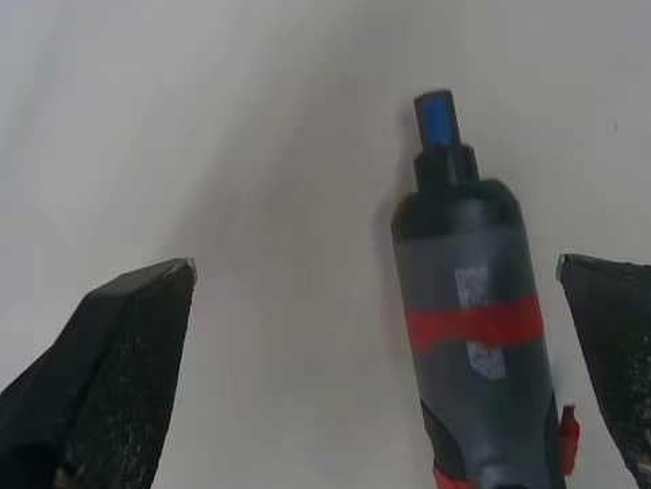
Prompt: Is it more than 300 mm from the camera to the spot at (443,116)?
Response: no

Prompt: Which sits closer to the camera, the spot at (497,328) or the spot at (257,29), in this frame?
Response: the spot at (497,328)

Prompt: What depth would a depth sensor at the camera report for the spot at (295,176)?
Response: 157 mm

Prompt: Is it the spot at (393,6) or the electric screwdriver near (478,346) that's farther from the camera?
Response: the spot at (393,6)

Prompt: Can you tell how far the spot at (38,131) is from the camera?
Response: 170 mm

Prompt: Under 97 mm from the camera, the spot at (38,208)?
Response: no

